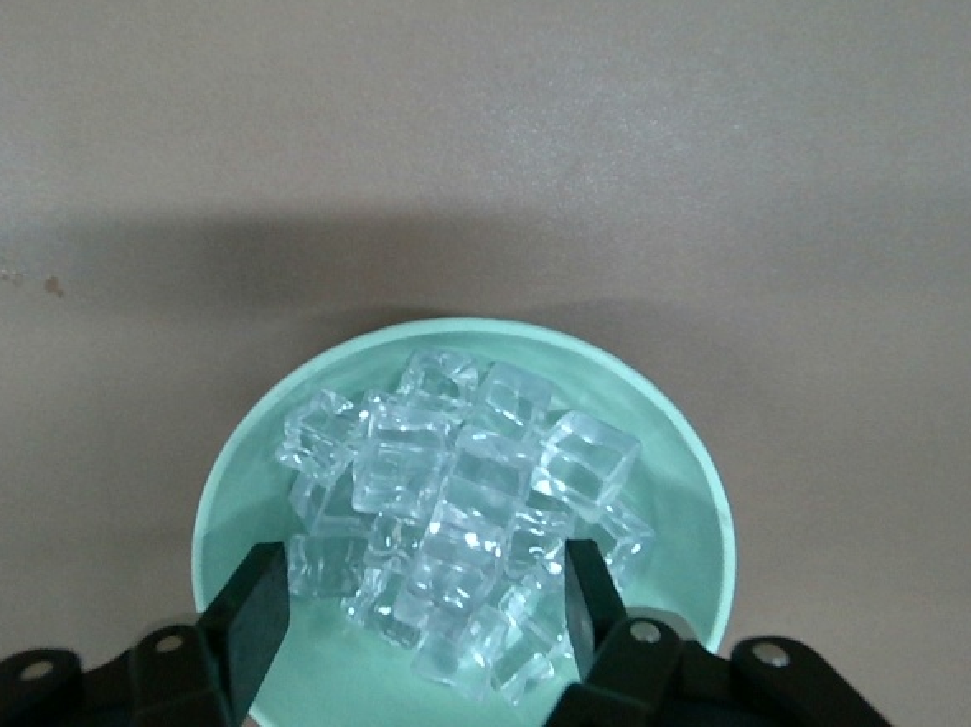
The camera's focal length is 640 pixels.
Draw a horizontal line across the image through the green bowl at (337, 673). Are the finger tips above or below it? Above
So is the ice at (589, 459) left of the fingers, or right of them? Right
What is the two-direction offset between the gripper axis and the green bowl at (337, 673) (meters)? Left by 0.028 meters, then down by 0.046 meters
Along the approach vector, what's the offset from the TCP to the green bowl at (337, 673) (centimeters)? 2.3 centimeters
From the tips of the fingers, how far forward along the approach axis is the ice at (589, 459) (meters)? 0.027 meters
